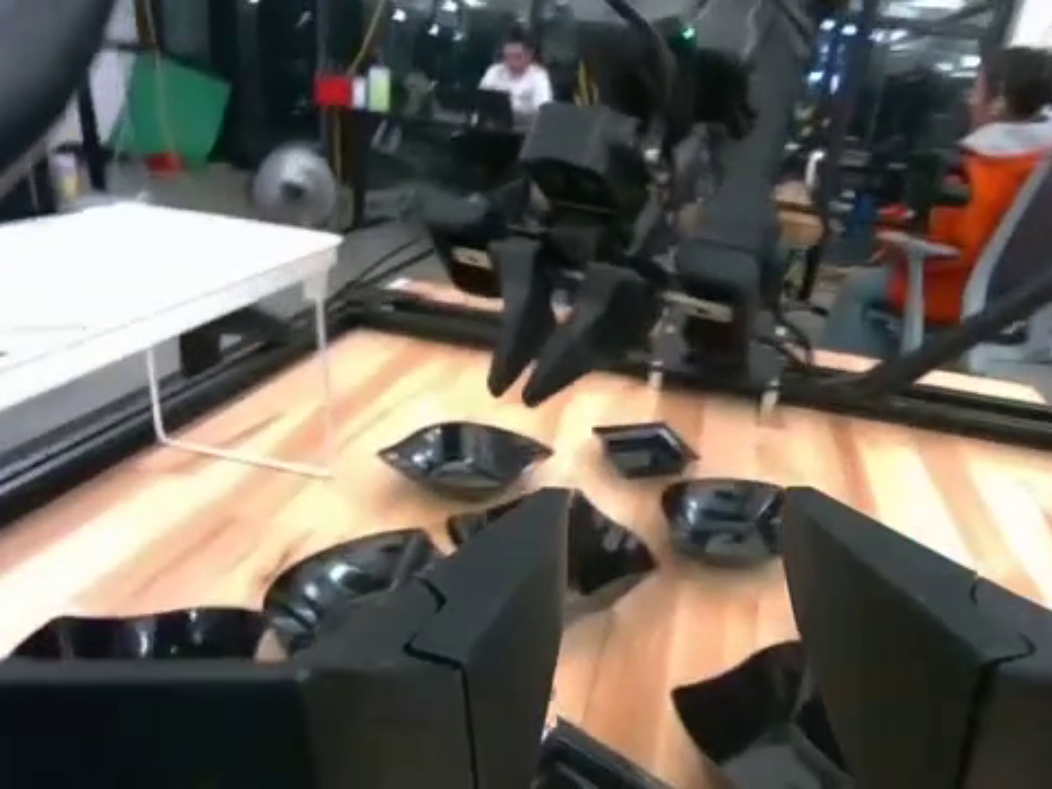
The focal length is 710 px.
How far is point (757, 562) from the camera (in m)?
0.429
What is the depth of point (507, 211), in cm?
39.2
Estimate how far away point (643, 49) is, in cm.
37.3
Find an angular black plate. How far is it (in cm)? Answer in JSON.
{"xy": [465, 459], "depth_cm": 46.4}
